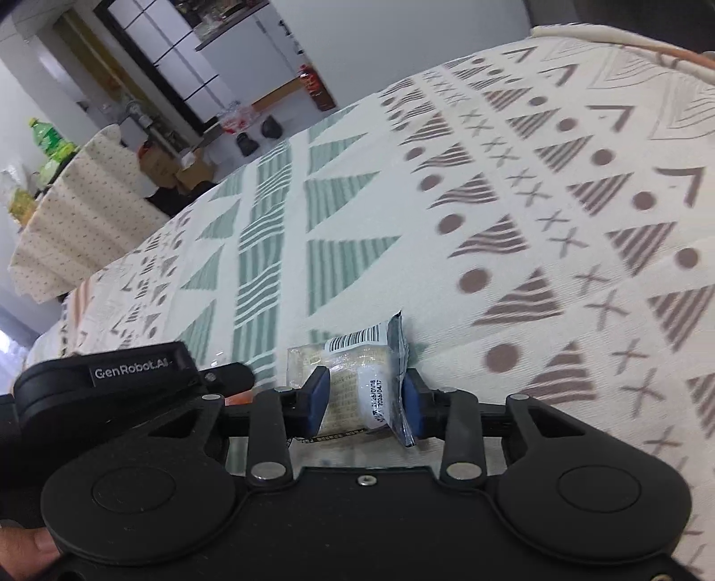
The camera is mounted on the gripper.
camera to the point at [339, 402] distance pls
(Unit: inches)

5.1

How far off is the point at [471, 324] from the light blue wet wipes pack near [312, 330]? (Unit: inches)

not in this picture

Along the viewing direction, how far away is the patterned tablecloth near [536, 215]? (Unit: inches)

7.0

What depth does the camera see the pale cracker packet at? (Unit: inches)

5.0

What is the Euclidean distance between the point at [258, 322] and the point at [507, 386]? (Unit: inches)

7.2

